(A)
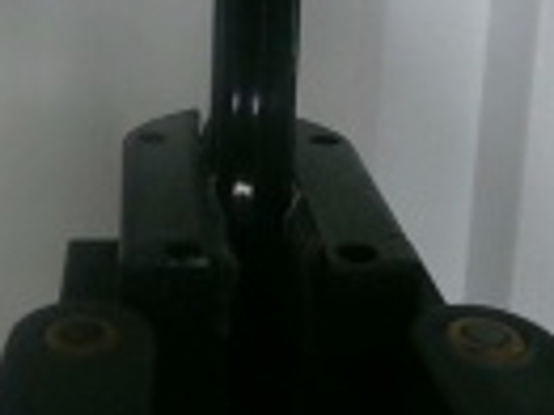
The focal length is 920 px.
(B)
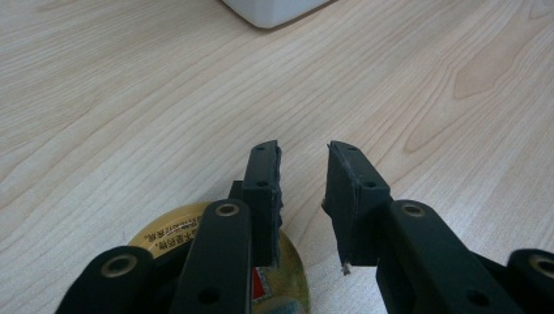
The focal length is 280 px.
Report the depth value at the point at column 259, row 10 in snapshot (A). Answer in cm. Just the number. 8.4
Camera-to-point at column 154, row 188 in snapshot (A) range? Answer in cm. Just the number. 9.1
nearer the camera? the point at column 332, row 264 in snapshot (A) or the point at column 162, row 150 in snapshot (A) point at column 332, row 264 in snapshot (A)
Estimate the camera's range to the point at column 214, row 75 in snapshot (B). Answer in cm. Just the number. 17.0
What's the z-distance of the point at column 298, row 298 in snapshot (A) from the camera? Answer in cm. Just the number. 8.3
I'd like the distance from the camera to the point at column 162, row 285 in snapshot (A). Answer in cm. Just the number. 7.8
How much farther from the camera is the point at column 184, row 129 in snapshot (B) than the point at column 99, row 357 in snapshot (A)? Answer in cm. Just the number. 8.1
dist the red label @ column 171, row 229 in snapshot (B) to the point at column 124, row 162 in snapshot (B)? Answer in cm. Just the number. 7.1
